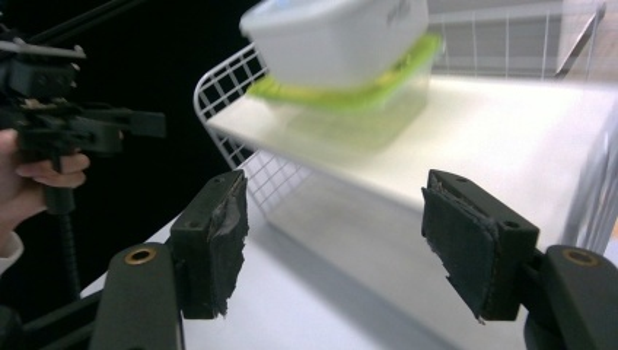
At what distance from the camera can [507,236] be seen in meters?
0.07

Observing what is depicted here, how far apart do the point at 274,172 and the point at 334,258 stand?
9.97 inches

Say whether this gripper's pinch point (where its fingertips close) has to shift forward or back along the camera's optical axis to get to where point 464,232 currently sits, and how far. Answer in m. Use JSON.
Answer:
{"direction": "back", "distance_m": 0.033}

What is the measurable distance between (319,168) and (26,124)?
0.25m

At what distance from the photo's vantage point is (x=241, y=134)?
355 millimetres

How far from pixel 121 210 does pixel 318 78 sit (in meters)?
1.15

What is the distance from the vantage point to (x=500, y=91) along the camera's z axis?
9.86 inches

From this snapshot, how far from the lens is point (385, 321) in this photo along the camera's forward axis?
13.74 inches

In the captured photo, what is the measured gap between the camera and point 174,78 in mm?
1130

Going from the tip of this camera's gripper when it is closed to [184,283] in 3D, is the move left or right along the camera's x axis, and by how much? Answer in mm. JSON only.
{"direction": "left", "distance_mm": 37}

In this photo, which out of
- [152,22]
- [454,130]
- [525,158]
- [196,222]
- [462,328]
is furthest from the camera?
[152,22]

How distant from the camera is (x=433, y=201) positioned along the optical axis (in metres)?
0.09

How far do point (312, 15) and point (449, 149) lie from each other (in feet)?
0.43

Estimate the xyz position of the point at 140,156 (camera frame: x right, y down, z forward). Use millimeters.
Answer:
(-592, -63, 1114)

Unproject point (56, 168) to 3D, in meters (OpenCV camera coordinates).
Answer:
(-0.232, -0.006, 0.289)

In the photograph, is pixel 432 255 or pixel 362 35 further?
pixel 432 255

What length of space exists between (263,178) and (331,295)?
29.7 cm

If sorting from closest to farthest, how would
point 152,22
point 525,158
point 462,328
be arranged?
point 525,158
point 462,328
point 152,22

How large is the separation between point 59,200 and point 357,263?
33.8cm

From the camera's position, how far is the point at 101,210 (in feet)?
3.61

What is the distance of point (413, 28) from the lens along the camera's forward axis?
226 mm

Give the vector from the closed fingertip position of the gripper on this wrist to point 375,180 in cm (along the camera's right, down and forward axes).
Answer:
(3.9, -0.3, 11.6)

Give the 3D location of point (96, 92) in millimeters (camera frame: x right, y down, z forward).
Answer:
(-679, -263, 1010)

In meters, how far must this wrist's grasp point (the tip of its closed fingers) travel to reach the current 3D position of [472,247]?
0.05

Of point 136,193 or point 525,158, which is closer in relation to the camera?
point 525,158

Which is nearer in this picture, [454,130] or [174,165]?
[454,130]

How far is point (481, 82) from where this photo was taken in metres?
0.27
